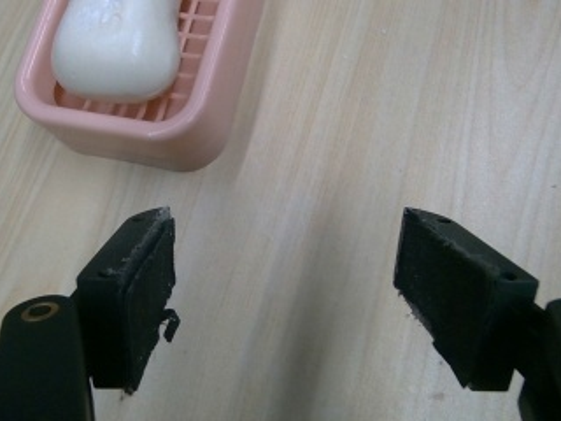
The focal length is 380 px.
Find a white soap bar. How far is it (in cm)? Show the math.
Pixel: (116, 48)
Endpoints: (53, 51), (179, 51)
Size in pixels = 179 − 53 = 126 px
Actual size ≈ 4.6 cm
Depth = focal length × actual size / size in pixels = 380 × 4.6 / 126 = 13.9 cm
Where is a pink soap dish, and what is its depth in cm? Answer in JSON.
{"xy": [169, 132], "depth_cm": 14.0}
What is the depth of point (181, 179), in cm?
17.1
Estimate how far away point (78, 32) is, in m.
0.136
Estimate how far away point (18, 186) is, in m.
0.181
